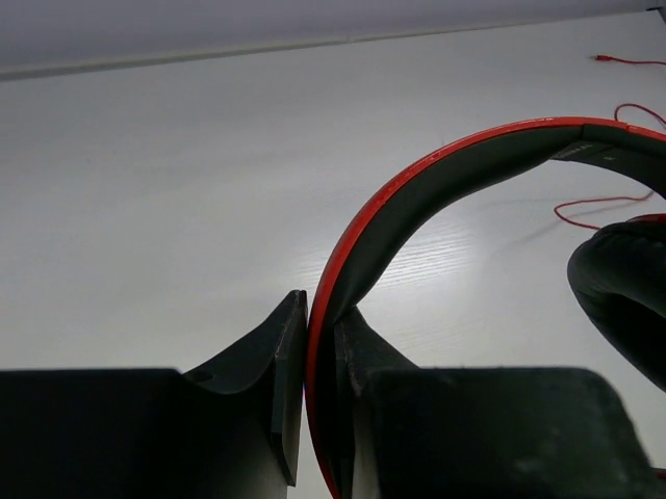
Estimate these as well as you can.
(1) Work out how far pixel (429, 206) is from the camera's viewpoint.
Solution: 12.2 cm.
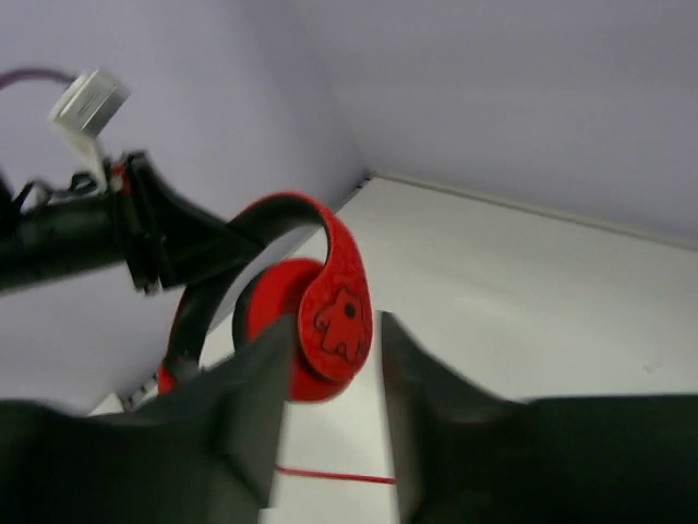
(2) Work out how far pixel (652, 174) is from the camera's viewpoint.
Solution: 54.6 cm.
